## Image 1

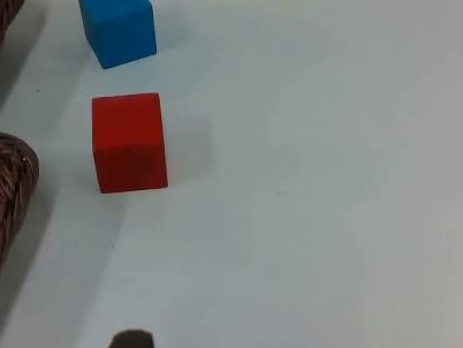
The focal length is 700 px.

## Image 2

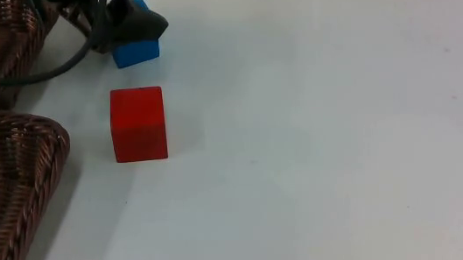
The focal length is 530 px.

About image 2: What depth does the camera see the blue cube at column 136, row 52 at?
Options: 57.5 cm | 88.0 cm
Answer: 57.5 cm
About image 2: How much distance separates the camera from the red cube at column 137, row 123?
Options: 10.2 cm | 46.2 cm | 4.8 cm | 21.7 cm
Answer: 46.2 cm
